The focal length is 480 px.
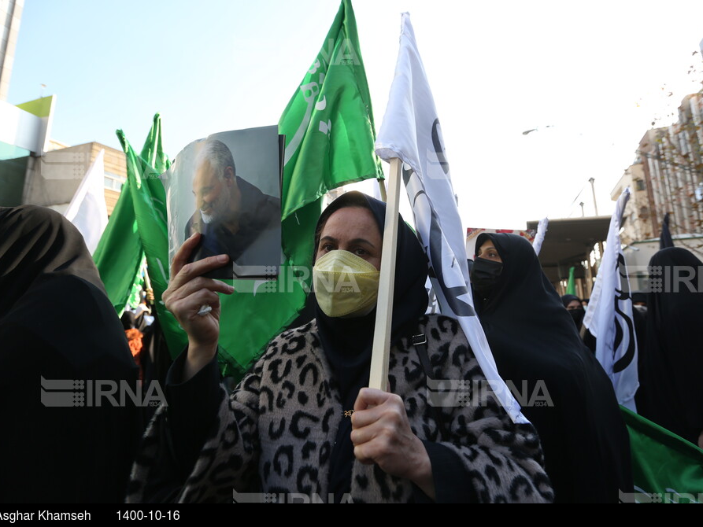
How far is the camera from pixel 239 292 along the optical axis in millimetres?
3182

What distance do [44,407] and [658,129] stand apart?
30.4 ft

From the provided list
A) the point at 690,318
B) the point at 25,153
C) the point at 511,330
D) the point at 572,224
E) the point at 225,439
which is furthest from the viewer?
the point at 25,153

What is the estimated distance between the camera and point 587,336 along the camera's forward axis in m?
4.15

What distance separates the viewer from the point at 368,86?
310cm

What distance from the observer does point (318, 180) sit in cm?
303

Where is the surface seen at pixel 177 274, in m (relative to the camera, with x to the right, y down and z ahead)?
(-0.53, 0.03, 1.47)

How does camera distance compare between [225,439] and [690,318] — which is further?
[690,318]

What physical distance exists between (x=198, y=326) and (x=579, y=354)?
204 centimetres

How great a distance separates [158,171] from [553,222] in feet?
27.4

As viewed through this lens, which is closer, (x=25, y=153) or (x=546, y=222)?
(x=546, y=222)

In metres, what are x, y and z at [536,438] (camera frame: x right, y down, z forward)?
(0.55, 0.52, 1.42)

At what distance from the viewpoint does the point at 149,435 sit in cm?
148

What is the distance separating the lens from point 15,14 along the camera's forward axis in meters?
30.9

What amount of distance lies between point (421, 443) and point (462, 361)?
367 mm

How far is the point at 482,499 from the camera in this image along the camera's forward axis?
1.25 meters

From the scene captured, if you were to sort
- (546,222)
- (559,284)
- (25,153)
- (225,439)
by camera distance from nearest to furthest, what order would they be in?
1. (225,439)
2. (546,222)
3. (559,284)
4. (25,153)

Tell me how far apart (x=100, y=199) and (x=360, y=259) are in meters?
3.87

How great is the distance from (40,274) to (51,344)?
35 centimetres

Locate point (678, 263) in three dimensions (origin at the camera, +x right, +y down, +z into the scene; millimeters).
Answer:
(2435, -4, 3521)

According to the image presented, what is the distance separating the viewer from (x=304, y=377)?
5.43ft

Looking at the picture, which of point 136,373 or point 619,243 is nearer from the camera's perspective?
point 136,373

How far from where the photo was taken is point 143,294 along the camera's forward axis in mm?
6449
